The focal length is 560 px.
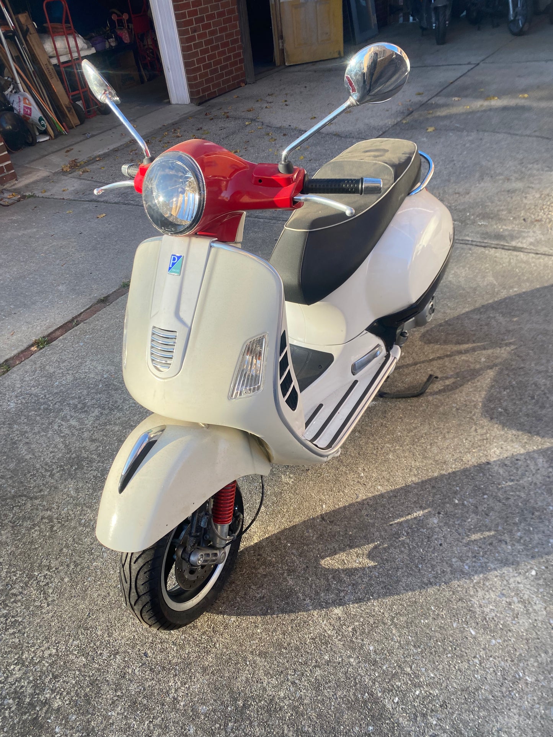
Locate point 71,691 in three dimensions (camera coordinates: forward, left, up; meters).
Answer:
(1.87, 0.68, -1.07)

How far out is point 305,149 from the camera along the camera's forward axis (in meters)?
5.71

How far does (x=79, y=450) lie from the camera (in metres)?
2.80

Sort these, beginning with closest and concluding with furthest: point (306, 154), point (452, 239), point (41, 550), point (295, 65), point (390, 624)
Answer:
point (390, 624) < point (41, 550) < point (452, 239) < point (306, 154) < point (295, 65)

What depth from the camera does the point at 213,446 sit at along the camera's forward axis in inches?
67.3

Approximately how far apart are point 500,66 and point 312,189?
6937 mm

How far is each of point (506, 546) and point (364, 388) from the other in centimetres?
84

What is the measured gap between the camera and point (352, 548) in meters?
2.19

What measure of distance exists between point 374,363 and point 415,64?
273 inches

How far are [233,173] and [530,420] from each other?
1.77 m

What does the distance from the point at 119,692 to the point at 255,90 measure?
796 cm

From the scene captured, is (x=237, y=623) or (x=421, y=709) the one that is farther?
(x=237, y=623)

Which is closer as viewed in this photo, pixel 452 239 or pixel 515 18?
pixel 452 239

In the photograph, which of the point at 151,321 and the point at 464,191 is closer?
the point at 151,321

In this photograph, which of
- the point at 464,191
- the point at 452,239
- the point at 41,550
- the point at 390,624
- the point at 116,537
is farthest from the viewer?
the point at 464,191

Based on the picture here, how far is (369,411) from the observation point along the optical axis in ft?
9.18

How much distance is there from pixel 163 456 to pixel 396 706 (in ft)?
3.41

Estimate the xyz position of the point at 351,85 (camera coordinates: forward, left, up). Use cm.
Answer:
(162, -22, 81)

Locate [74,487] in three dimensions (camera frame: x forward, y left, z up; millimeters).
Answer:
(2617, 942, -556)

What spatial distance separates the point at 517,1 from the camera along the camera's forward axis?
26.5 ft

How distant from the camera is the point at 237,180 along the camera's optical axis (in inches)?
65.2

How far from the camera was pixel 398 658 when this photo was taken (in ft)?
5.99

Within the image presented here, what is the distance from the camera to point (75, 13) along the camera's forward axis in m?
9.36
